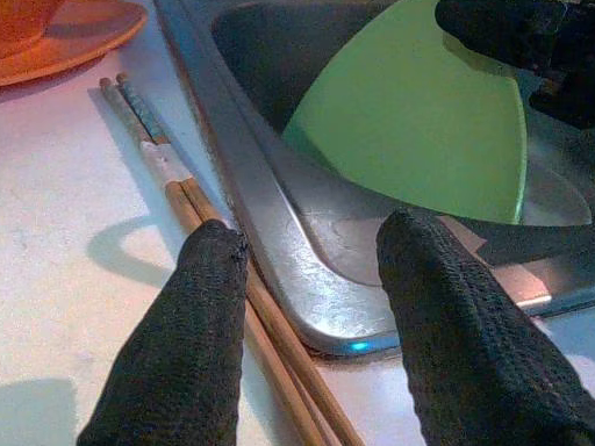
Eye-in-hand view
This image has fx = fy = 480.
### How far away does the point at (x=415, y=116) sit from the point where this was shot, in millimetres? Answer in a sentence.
The distance between the lens and the point at (x=415, y=116) is 282 millimetres.

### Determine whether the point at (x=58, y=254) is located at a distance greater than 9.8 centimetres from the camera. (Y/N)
Y

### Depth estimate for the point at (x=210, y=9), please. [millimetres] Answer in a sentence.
Measured from the camera, the point at (x=210, y=9) is 387 millimetres away.

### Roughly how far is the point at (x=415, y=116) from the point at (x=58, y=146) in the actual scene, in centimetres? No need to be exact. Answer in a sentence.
distance from the point at (x=415, y=116) to the point at (x=58, y=146) is roughly 20 centimetres

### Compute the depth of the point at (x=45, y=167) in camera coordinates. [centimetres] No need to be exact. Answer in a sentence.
The distance from the camera to the point at (x=45, y=167) is 19 centimetres.

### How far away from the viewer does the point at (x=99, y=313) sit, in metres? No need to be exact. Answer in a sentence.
The camera sees the point at (x=99, y=313) at a depth of 0.14 metres.

